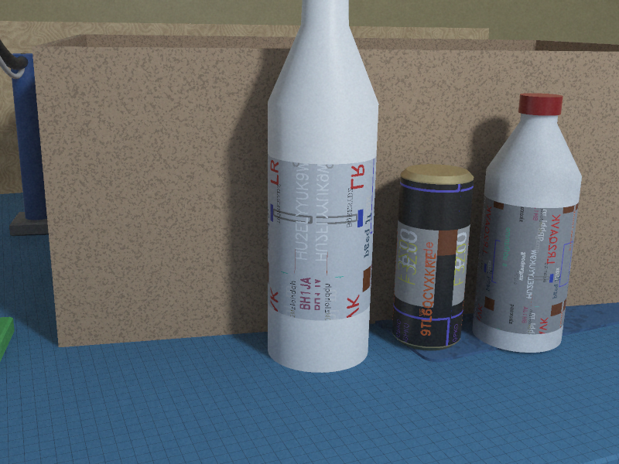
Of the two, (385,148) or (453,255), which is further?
(385,148)

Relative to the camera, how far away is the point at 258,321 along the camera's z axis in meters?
0.573

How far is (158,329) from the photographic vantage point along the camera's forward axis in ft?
1.826

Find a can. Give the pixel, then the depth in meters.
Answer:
(432, 255), 0.518 meters

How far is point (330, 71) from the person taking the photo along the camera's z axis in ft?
1.517

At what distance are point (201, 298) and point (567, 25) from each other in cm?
342.1

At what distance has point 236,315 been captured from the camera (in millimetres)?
568

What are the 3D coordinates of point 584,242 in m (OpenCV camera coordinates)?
(0.236, 0.009, 0.619)

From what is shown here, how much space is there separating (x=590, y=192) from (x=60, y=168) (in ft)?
1.392

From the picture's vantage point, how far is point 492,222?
53.4 centimetres

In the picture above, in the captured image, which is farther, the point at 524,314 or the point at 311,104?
the point at 524,314

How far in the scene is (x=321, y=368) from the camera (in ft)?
1.675

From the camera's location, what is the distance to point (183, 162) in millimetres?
525

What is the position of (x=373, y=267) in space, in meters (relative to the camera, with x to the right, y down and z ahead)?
(0.052, 0.028, 0.582)

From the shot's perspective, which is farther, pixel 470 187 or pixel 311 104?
pixel 470 187

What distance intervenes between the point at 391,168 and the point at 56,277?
0.265 metres

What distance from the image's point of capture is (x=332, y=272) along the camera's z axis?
491mm

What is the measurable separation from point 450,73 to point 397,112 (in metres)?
0.051
